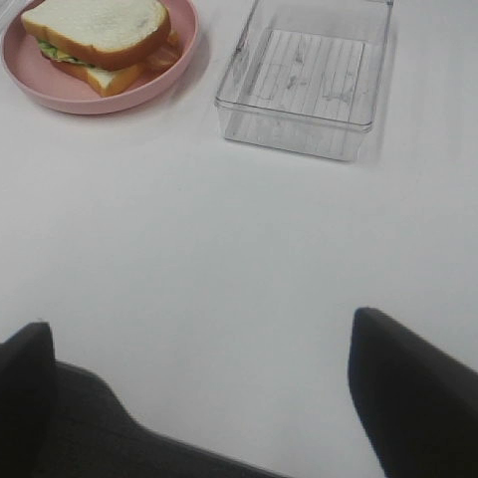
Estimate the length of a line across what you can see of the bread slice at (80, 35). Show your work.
Physical size ≈ 13.4 cm
Edge pixels: (33, 35), (167, 35)
Size in pixels = 167 − 33 = 134 px
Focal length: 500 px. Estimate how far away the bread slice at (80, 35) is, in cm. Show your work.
Distance = focal length × physical size / size in pixels = 500 × 13.4 / 134 = 50.0 cm
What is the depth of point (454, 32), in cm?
52.7
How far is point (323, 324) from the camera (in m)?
0.355
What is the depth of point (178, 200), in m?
0.423
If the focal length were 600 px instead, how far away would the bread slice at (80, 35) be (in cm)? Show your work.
Distance = focal length × physical size / size in pixels = 600 × 13.4 / 134 = 60.0 cm
